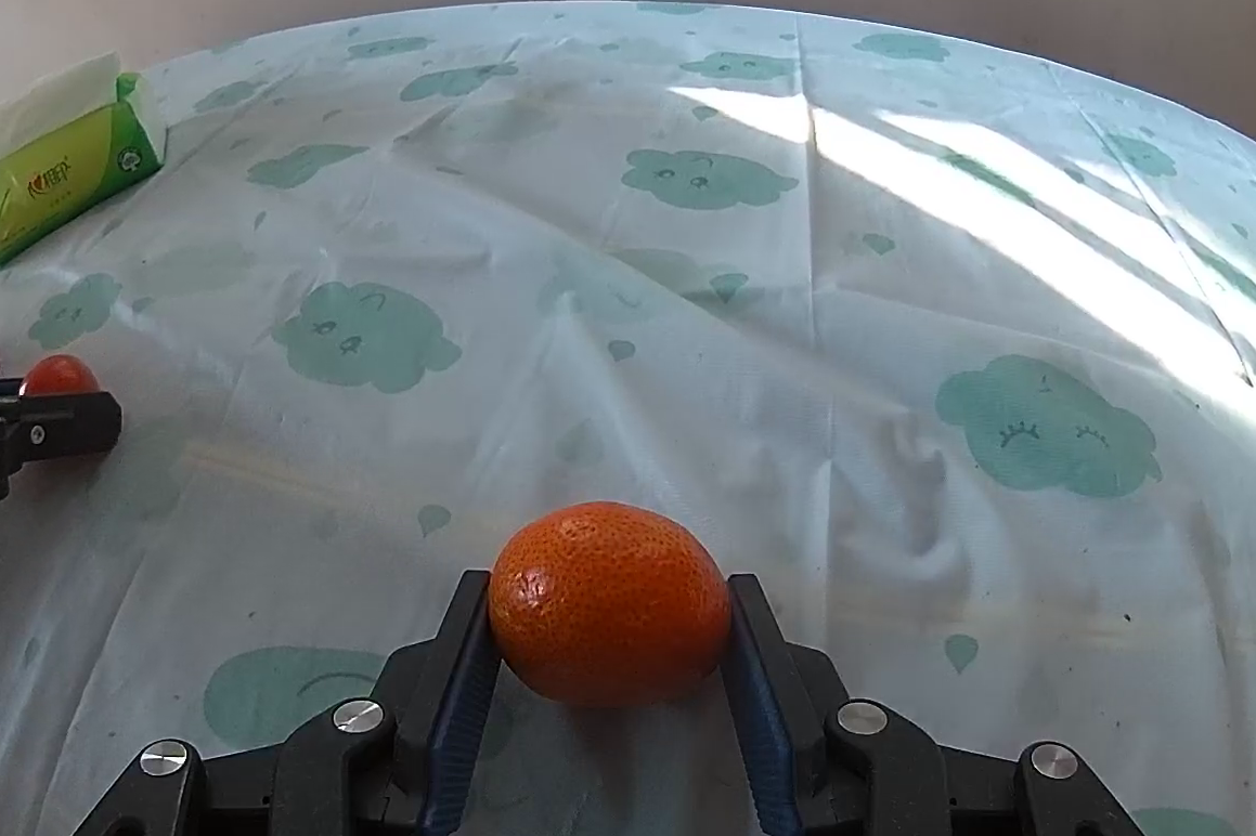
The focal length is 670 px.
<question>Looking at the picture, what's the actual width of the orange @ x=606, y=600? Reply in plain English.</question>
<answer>Best guess: 38mm.</answer>
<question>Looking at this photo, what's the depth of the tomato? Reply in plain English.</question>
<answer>Looks like 157mm.</answer>
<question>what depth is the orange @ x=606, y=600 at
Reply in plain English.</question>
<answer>95mm, roughly.</answer>
